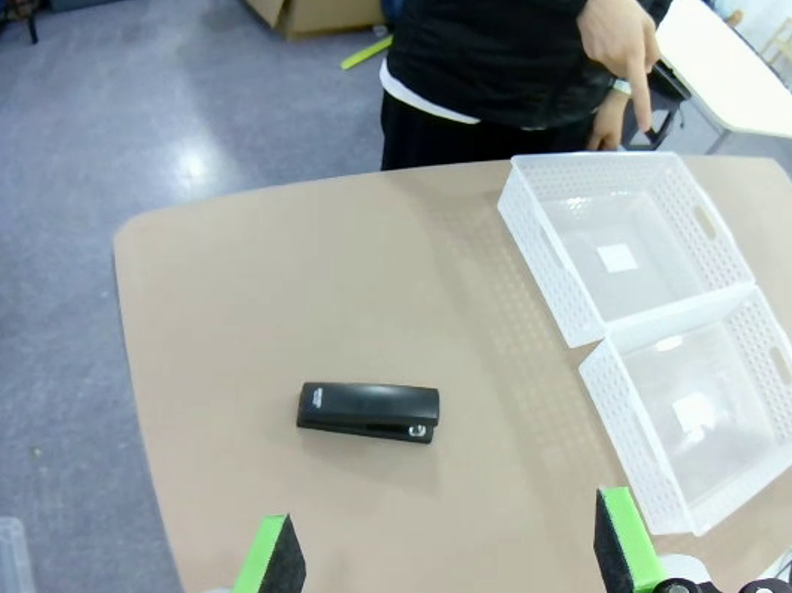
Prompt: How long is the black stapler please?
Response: In the real world, the longest dimension of the black stapler is about 11.3 cm.

